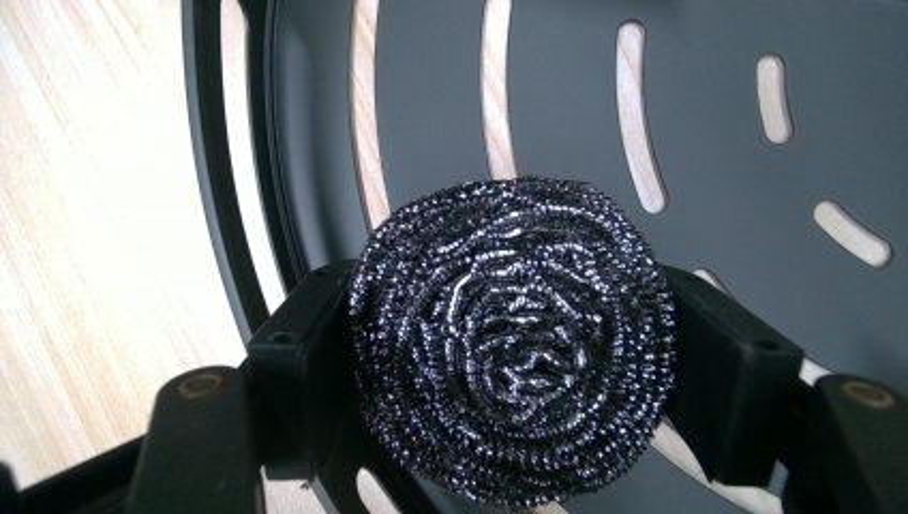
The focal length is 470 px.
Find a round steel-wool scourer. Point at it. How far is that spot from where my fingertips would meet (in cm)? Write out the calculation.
Where the fingertips would meet: pixel (490, 283), depth ≈ 11.2 cm
Round steel-wool scourer: pixel (512, 309), depth ≈ 6.2 cm
Ahead = object depth - fingertip depth = 6.2 - 11.2 = -5.0 cm
Right of the fingertips ≈ -0.1 cm
Down from the fingertips ≈ 0.0 cm
Distance = √(ahead² + right² + down²) = √((-5.0)² + (-0.1)² + 0.0²) = 5.0 cm
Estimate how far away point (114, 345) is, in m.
0.153
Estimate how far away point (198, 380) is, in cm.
6.6
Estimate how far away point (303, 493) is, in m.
0.147
